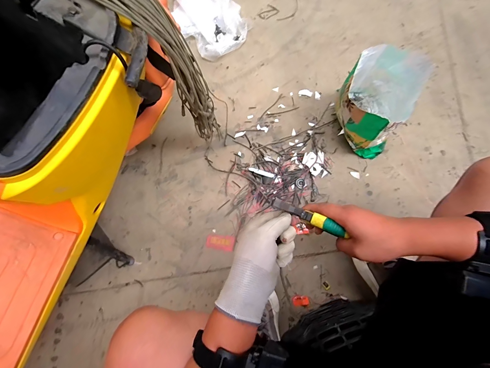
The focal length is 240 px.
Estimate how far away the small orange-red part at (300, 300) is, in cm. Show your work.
Edges: (291, 300), (309, 301)
True span ≈ 5.5 cm
Span in the image = √((309 − 291)² + (301 − 300)²) = 18 px
Distance = focal length × true span / span in the image = 240 × 5.5 / 18 = 73.3 cm
